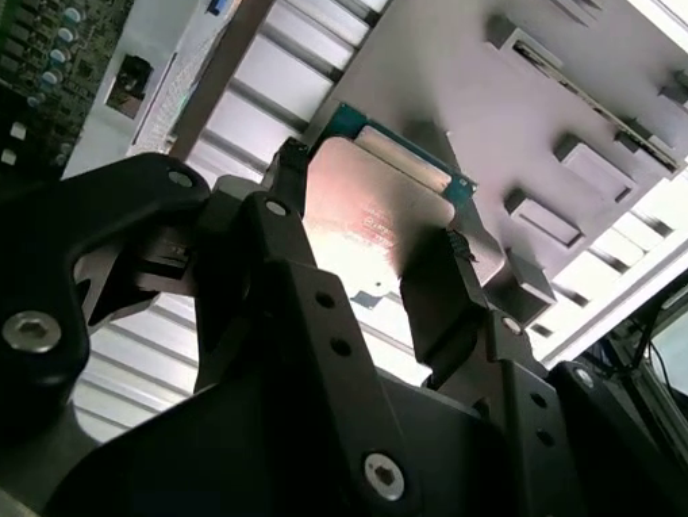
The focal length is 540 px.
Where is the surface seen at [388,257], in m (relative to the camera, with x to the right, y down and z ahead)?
(0.013, 0.000, 0.155)

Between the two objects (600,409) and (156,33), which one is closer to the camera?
(600,409)

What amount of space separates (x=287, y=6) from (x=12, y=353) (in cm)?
29.5

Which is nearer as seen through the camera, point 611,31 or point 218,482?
point 218,482

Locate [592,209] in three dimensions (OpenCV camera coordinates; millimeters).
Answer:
(173, -35, 377)

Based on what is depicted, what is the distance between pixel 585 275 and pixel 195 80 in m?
0.318

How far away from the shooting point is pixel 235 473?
63 millimetres

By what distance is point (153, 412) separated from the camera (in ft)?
1.666

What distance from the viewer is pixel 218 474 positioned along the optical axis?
0.062m

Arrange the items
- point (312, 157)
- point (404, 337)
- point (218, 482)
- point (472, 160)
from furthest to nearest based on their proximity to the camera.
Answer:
point (404, 337), point (472, 160), point (312, 157), point (218, 482)

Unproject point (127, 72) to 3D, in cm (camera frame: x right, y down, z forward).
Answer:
(-6.7, -5.8, 16.3)

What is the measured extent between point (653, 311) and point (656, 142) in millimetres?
1043

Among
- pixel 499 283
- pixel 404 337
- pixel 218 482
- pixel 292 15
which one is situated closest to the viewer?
pixel 218 482

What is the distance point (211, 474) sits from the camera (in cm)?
6.2

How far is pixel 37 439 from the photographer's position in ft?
0.201

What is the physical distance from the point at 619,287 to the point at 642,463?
374 millimetres

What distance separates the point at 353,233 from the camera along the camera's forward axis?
5.89 inches

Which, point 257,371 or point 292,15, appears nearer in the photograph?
point 257,371

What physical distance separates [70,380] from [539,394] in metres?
0.075

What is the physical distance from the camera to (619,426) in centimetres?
9.9

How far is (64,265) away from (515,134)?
0.323 meters

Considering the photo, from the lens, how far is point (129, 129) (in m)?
0.173

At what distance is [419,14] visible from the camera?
30.7cm
